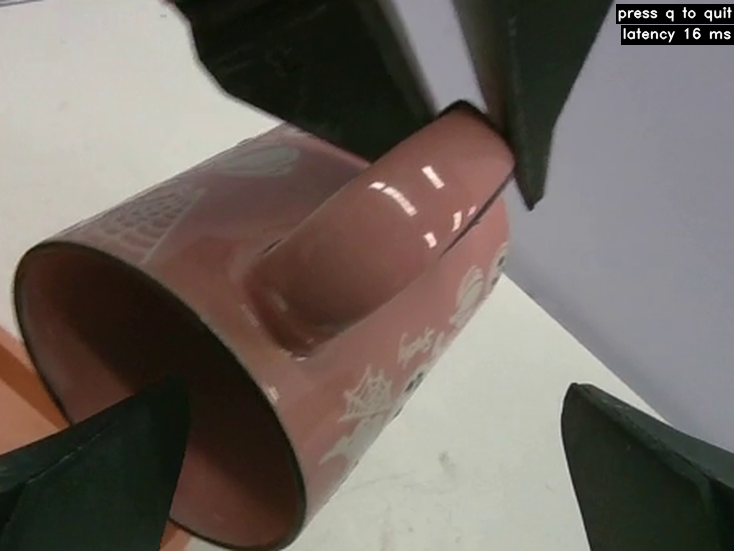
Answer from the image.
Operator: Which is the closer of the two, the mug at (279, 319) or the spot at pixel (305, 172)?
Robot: The mug at (279, 319)
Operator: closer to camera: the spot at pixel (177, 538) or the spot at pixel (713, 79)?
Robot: The spot at pixel (177, 538)
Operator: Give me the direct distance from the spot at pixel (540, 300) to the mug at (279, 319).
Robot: 606 millimeters
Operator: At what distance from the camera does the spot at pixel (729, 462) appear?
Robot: 91 millimeters
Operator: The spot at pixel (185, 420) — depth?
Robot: 145 millimeters
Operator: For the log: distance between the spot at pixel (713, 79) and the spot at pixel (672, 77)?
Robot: 32 millimeters
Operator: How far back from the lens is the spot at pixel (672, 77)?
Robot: 524 millimeters
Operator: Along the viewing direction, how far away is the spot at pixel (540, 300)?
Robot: 680 millimeters
